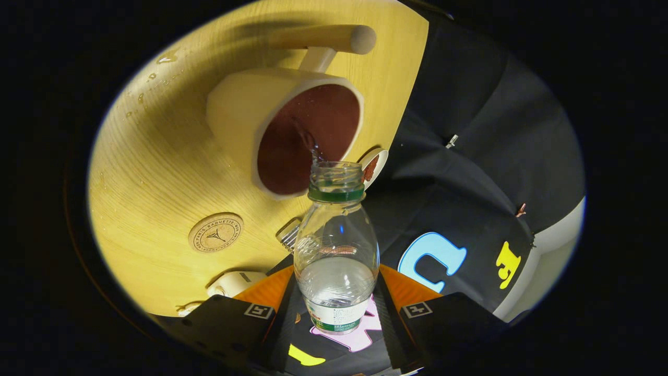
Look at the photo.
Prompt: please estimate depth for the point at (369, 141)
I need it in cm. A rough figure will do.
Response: The camera is 49 cm from the point at (369, 141).

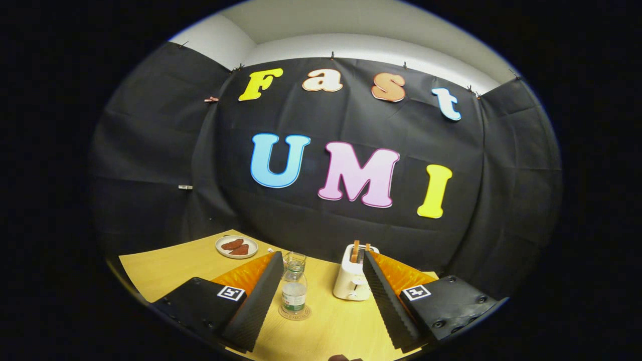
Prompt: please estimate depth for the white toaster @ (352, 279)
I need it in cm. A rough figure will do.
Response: The camera is 38 cm from the white toaster @ (352, 279).

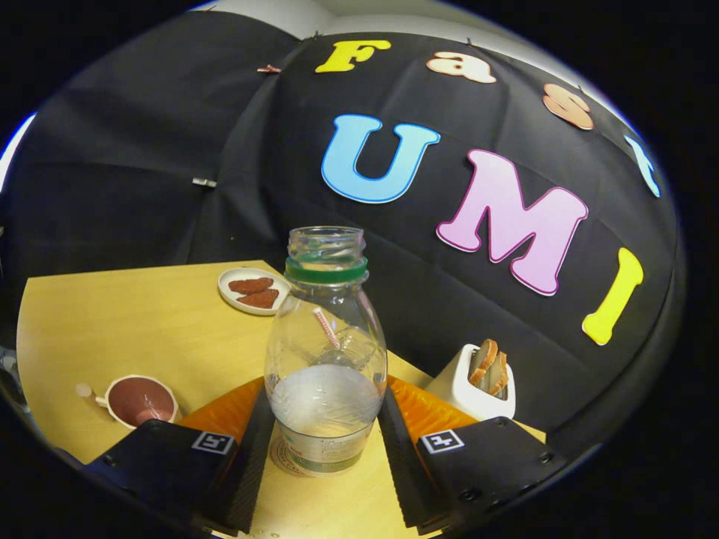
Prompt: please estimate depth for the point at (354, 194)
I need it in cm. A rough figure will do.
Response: The camera is 65 cm from the point at (354, 194).

